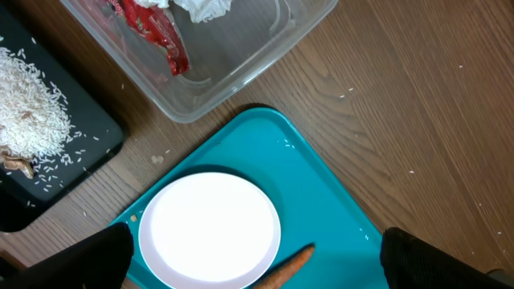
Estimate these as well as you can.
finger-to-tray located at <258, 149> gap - 25.3 cm
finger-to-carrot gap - 32.4 cm
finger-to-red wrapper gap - 25.6 cm
